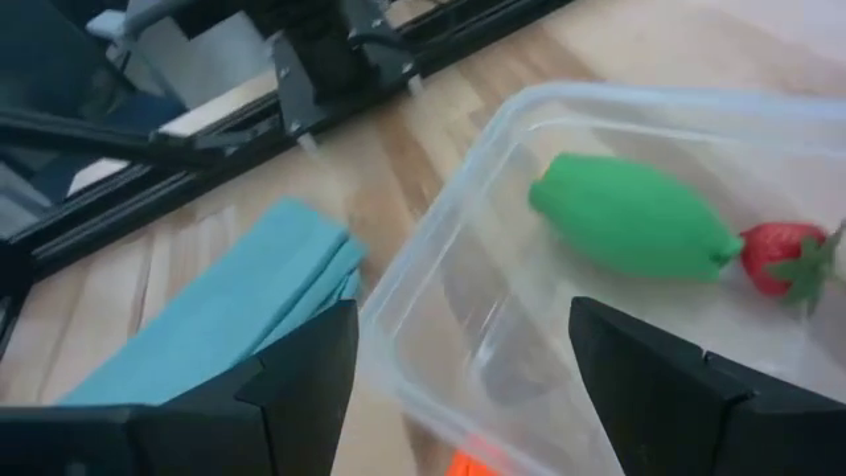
Input: Please report the left/right offset of the red strawberry at (783, 258) from the gripper. Report lengths in centimeters. Just the number. Positive means right.
Output: 13.0
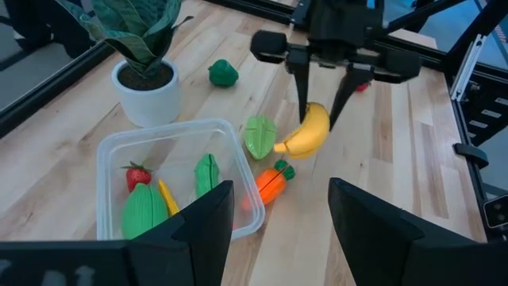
Input: Please report the left/right offset of the tupperware at (166, 130) from the gripper. Report lengths in centimeters. Just the number. Count right as positive.
Output: -13.0
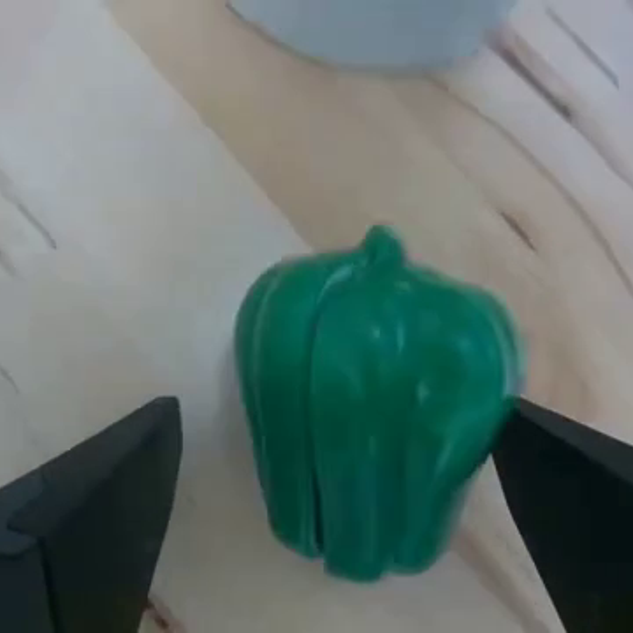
Input: Please report the left/right offset of the dark green pepper at (373, 422) from the gripper. Report lengths in centimeters. Just the number. Positive means right.
Output: 0.2
